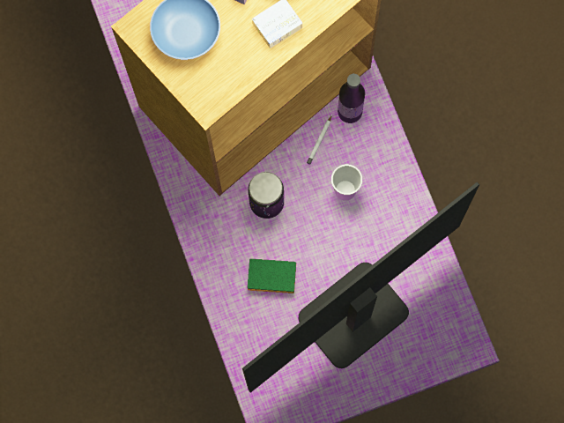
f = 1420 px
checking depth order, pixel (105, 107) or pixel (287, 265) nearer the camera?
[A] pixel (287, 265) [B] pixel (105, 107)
A
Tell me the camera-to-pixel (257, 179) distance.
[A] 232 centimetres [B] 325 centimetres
B
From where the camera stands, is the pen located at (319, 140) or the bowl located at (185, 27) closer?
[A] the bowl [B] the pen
A
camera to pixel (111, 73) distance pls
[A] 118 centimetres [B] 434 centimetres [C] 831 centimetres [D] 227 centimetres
B
